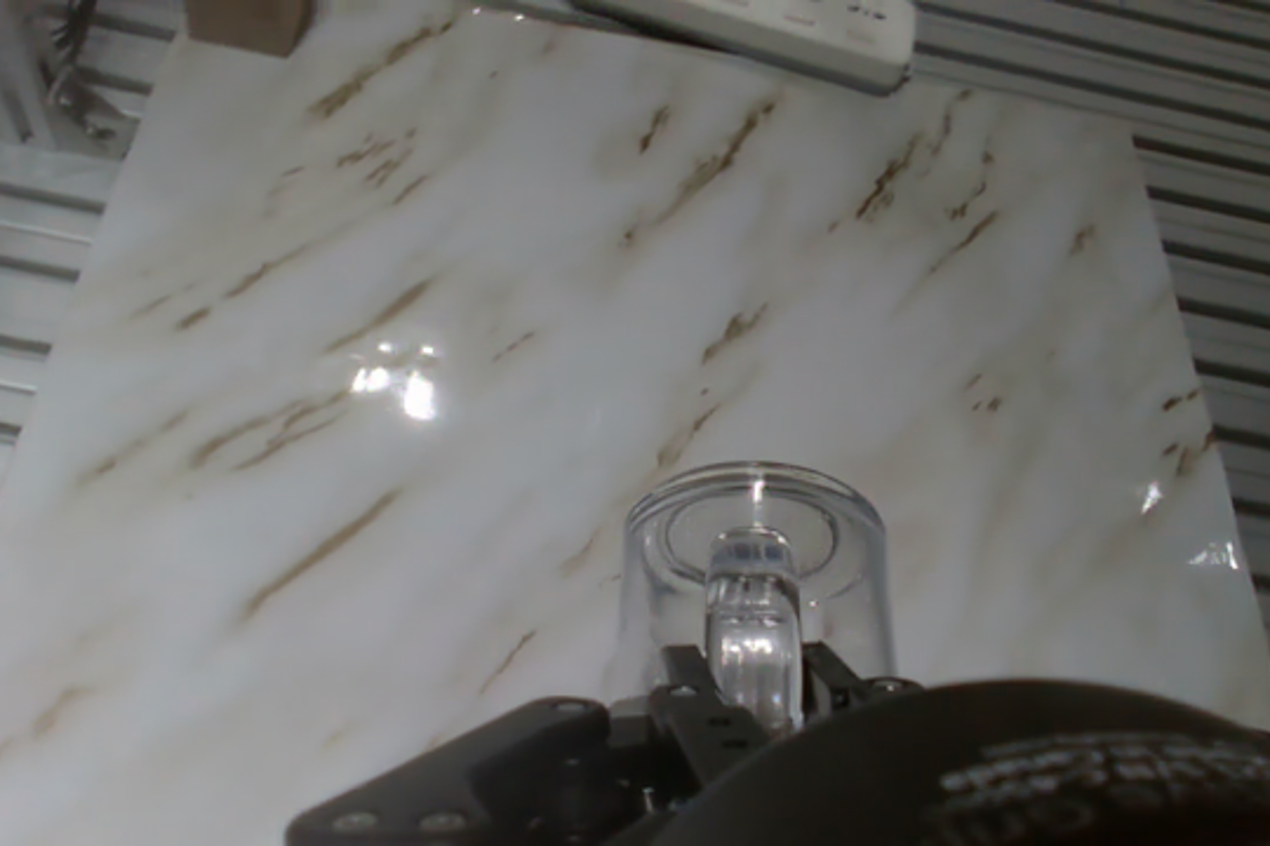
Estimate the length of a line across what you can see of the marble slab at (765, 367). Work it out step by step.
Actual size ≈ 62.6 cm
Endpoints: (17, 457), (1176, 319)
Apparent size = sqrt((1176 - 17)^2 + (457 - 319)^2) = 1167 px
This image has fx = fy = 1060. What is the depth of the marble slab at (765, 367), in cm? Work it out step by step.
Depth = focal length * actual size / apparent size = 1060 * 62.6 / 1167 = 56.9 cm
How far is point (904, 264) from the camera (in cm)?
62.0
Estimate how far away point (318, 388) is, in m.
0.520
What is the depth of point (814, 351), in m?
0.577
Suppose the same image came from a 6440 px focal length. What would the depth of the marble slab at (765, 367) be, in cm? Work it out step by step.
Depth = focal length * actual size / apparent size = 6440 * 62.6 / 1167 = 345.5 cm
